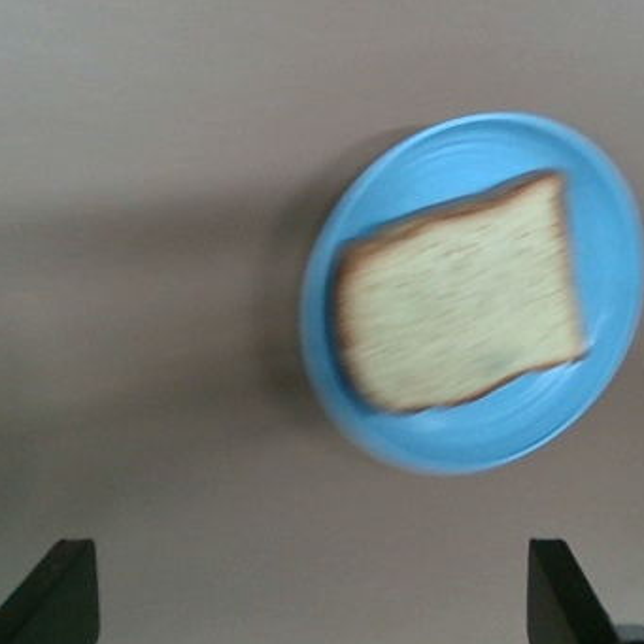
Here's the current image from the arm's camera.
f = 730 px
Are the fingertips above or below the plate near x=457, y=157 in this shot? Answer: below
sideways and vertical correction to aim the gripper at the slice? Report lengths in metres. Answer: right: 0.061, up: 0.031
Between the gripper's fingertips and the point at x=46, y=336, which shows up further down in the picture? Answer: the gripper's fingertips
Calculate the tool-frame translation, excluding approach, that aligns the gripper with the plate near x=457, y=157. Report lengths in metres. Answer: right: 0.061, up: 0.106
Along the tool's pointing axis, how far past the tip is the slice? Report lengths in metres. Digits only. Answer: 0.227
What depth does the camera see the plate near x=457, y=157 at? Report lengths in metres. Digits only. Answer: 0.386
